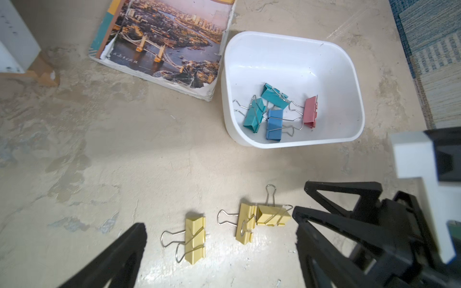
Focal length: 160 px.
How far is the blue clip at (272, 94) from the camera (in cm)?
29.8
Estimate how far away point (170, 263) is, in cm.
21.8
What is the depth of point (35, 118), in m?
0.20
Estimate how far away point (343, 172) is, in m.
0.33
